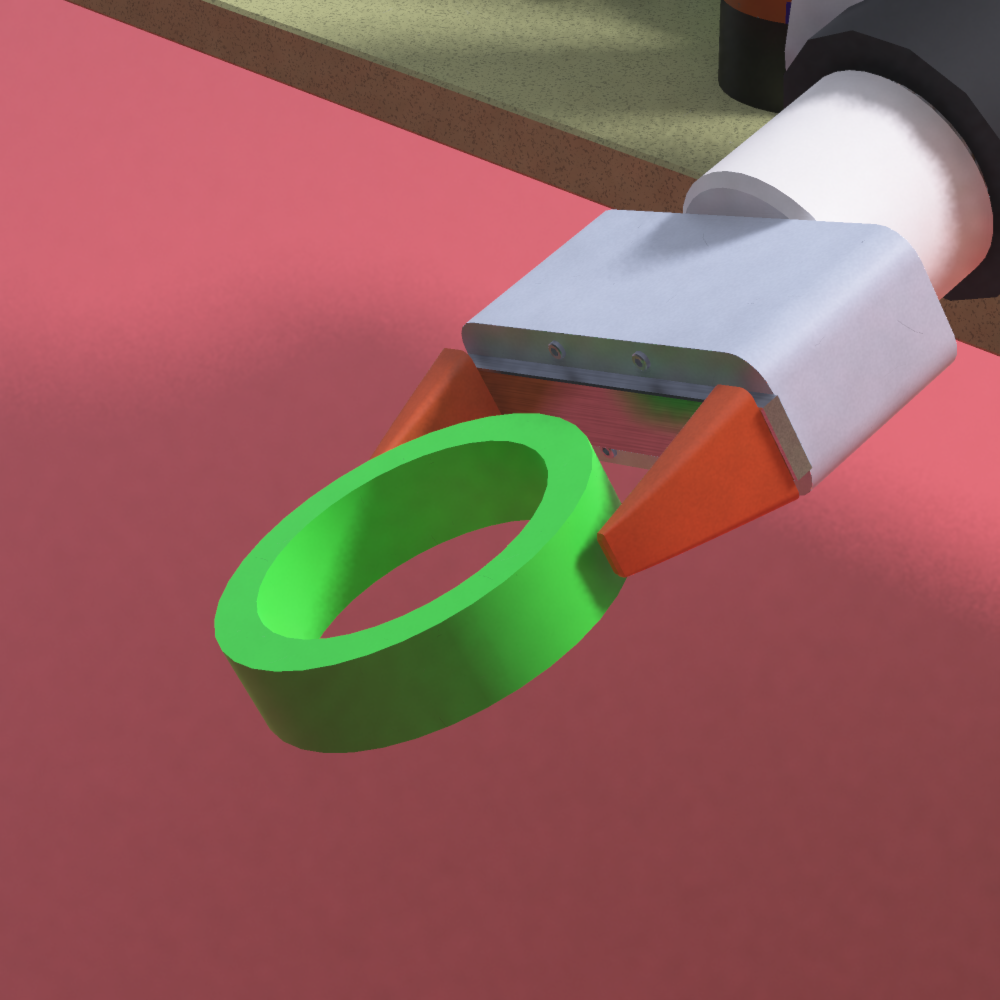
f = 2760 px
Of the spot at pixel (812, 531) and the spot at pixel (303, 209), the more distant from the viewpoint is the spot at pixel (303, 209).
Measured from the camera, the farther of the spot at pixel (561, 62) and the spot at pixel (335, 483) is the spot at pixel (561, 62).
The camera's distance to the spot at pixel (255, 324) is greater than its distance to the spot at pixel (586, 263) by one hundred eighty-eight centimetres.
